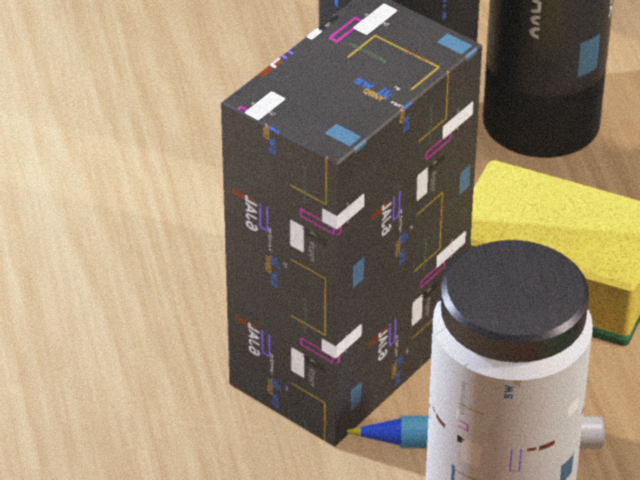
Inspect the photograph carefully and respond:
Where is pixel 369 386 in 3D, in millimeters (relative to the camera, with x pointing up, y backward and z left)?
(-65, -1136, -22)

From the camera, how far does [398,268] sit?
110.6 cm

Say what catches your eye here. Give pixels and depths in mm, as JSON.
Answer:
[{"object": "box", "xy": [346, 210], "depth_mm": 1044}]

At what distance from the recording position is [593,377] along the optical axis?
45.96 inches

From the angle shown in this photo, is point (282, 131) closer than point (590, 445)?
Yes

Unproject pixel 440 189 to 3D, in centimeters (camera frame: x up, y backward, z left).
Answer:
(2.2, -110.5, -5.2)

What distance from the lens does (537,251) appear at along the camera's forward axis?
3.318ft

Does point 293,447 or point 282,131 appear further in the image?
point 293,447

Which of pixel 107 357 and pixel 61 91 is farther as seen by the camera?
pixel 61 91

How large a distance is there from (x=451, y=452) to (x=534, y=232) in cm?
18.0

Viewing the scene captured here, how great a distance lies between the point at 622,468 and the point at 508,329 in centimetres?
17.3

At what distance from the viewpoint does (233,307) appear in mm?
1125

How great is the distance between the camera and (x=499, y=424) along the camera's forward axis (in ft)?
3.299

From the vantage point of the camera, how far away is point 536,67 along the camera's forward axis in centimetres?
123.9

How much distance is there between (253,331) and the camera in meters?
1.126

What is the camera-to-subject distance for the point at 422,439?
1126mm

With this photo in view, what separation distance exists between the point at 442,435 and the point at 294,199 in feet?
0.376

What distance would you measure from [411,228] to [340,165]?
0.284ft
